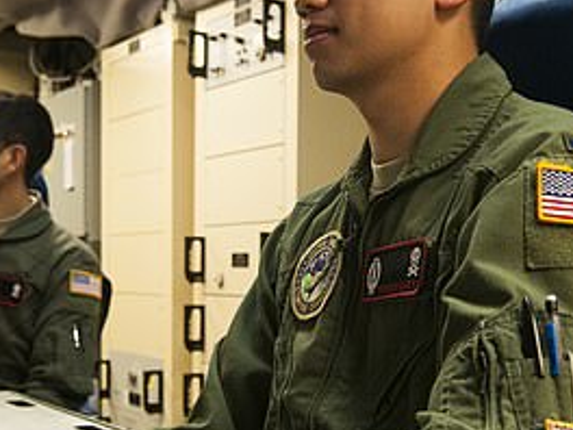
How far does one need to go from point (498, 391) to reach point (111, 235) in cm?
342

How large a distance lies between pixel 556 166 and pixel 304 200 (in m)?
0.48

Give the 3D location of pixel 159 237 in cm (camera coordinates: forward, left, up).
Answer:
(370, 50, -9)

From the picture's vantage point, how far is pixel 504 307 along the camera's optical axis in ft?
2.66

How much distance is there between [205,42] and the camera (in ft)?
11.6

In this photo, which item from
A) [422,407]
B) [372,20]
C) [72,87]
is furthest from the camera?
[72,87]

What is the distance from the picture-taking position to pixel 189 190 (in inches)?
146

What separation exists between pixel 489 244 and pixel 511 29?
1.36 feet

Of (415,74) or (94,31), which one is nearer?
(415,74)

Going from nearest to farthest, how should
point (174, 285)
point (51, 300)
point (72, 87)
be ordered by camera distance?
point (51, 300) < point (174, 285) < point (72, 87)

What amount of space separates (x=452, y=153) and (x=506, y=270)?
21 cm

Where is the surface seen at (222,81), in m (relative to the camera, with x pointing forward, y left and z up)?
(3.45, 0.24, 0.48)

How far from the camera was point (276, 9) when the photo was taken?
3179 mm

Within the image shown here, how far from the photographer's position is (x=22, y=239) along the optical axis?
2.43m

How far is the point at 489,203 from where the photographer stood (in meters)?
0.90

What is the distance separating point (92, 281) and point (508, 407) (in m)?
1.75

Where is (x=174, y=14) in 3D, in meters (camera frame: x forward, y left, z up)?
(3.73, 0.44, 0.78)

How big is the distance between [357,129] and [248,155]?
39 cm

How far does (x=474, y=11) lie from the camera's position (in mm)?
1185

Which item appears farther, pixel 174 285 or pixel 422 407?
pixel 174 285

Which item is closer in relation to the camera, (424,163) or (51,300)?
(424,163)

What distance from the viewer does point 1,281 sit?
2.36 meters

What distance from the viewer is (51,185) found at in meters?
4.60
